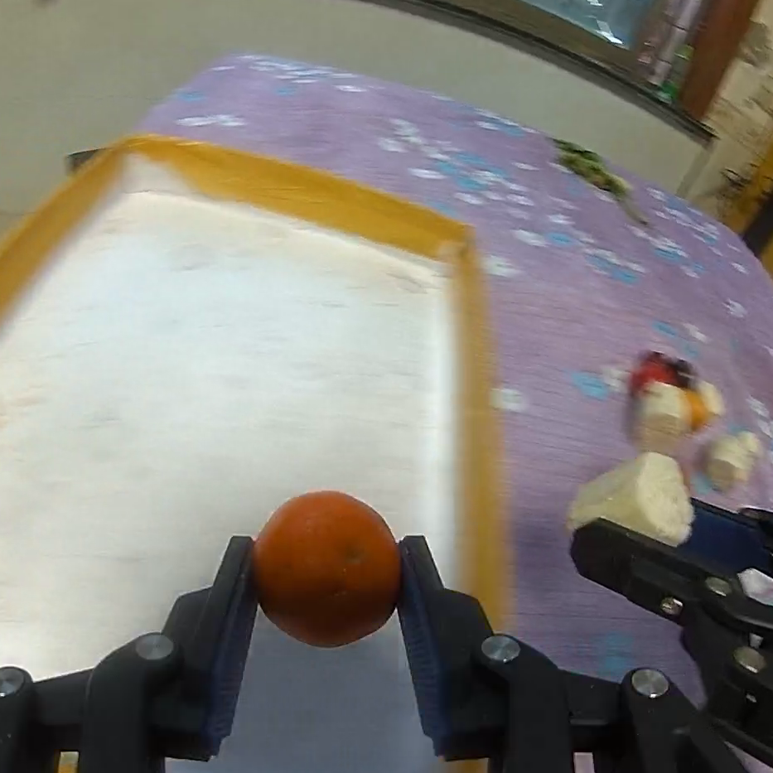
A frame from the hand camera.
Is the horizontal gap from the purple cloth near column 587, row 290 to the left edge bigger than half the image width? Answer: Yes.
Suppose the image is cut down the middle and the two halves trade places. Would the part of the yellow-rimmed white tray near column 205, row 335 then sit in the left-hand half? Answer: No.
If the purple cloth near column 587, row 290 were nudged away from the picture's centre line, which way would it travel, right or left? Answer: Right.
